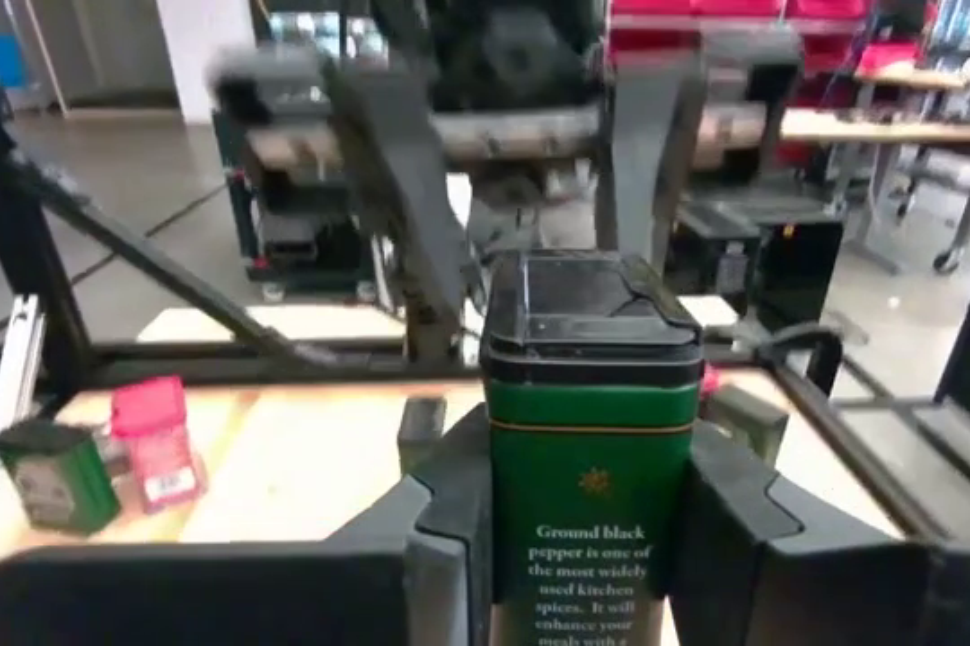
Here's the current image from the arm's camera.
The estimated length of the red-capped jar at (148,404) is 3.8 inches.
